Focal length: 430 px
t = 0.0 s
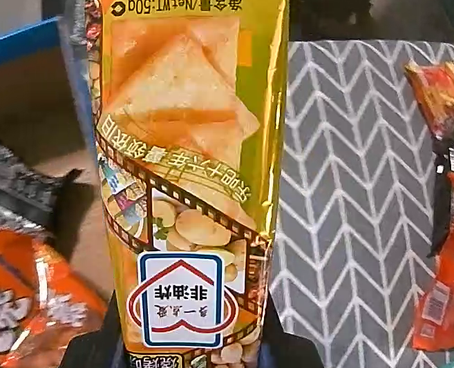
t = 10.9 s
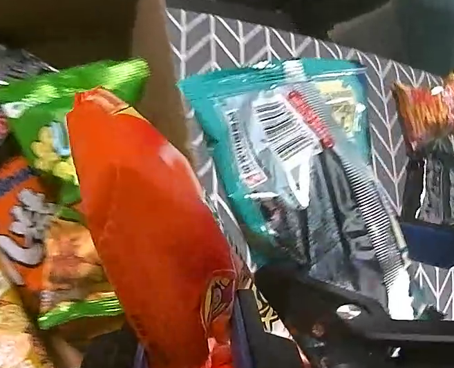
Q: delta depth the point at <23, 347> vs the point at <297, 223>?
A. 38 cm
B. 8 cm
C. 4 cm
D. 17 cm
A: C. 4 cm
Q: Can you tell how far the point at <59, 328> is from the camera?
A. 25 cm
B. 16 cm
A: A. 25 cm
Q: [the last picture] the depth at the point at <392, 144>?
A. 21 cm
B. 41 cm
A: B. 41 cm
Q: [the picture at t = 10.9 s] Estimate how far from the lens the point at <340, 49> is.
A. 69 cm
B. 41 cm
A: B. 41 cm
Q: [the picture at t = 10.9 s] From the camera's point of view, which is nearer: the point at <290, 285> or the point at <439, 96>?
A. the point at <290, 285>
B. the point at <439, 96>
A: A. the point at <290, 285>
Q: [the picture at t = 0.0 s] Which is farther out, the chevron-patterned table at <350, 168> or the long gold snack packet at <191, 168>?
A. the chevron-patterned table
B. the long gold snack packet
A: A. the chevron-patterned table
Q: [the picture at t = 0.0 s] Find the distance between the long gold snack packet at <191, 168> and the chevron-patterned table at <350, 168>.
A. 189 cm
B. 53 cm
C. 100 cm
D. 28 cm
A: D. 28 cm
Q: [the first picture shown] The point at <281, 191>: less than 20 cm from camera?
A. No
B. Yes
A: A. No
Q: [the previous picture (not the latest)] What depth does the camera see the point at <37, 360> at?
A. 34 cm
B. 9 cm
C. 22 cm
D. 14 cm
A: C. 22 cm
